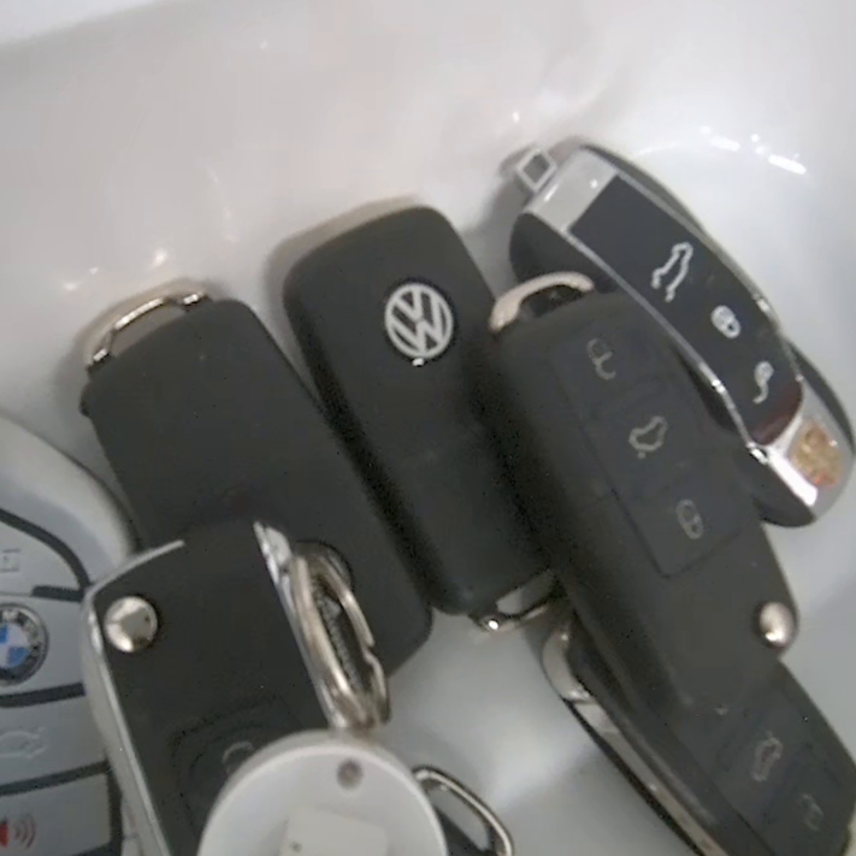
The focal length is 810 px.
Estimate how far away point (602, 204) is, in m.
0.145
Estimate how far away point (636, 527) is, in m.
0.124
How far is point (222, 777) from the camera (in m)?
0.106
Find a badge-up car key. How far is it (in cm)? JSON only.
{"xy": [606, 226], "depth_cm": 14.4}
